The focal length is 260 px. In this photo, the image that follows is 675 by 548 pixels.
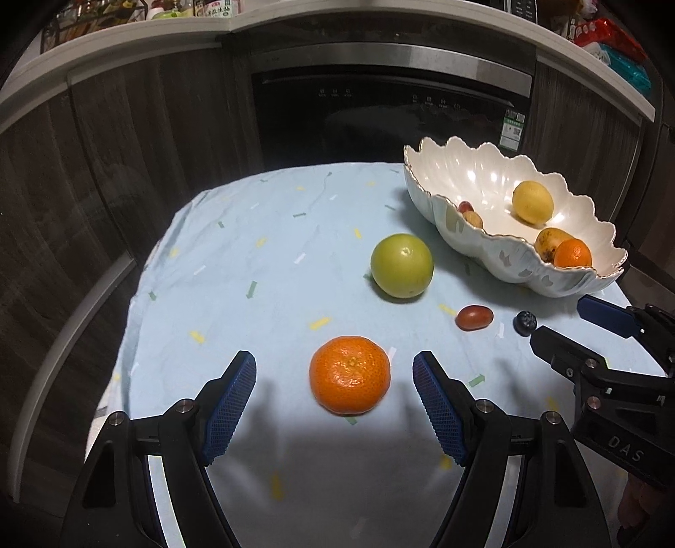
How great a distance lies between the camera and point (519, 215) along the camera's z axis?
0.858 ft

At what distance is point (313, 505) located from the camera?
0.102 m

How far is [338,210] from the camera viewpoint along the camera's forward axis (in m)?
0.284

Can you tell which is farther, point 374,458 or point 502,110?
point 502,110

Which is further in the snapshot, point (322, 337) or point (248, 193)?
point (248, 193)

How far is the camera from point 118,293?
339 mm

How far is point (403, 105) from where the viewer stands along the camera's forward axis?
40.5 cm

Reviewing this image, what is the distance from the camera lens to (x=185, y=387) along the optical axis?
14.6cm

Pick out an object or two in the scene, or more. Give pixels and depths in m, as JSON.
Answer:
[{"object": "small table", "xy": [236, 252], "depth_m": 0.237}, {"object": "red cherry tomato", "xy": [474, 316], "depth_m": 0.172}, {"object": "green apple", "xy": [401, 265], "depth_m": 0.174}, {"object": "blueberry", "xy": [524, 323], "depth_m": 0.165}]

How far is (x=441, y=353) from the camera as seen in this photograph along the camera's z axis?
0.543 ft

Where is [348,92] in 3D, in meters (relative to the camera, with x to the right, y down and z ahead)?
(0.028, -0.392, 0.415)

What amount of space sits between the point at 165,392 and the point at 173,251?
15.9 centimetres

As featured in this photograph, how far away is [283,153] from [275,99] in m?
0.142

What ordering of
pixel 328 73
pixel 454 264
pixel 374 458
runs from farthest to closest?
pixel 328 73 > pixel 454 264 > pixel 374 458

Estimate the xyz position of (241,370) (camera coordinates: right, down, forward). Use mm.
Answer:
(-38, 34, 97)

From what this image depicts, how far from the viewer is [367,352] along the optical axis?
0.440 ft

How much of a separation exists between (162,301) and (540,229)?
43.4 centimetres

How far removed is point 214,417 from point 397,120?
0.550 meters
